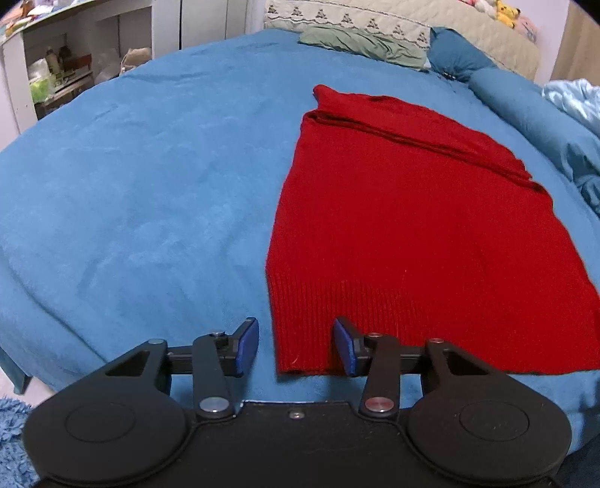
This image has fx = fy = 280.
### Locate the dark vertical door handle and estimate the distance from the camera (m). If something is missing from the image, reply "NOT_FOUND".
NOT_FOUND

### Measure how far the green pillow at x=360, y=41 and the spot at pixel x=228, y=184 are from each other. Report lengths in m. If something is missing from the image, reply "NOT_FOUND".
Approx. 1.315 m

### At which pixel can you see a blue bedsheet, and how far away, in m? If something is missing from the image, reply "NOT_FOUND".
x=131, y=188, 0.222 m

